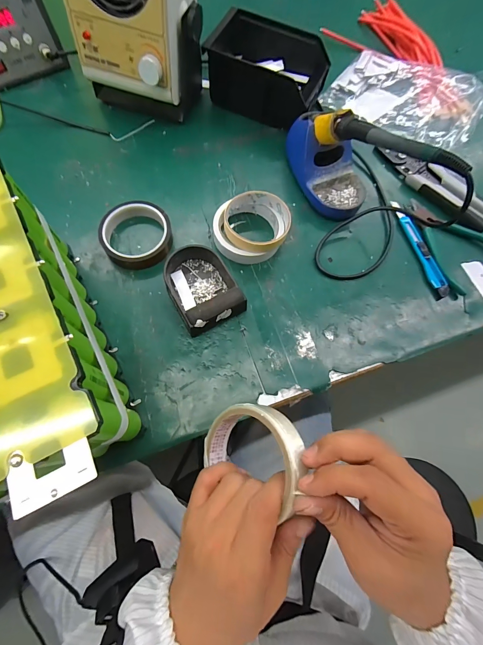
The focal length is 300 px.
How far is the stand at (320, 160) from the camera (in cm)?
40.8
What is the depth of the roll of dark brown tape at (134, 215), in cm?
39.7
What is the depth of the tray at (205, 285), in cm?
36.5
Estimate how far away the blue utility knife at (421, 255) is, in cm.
41.1
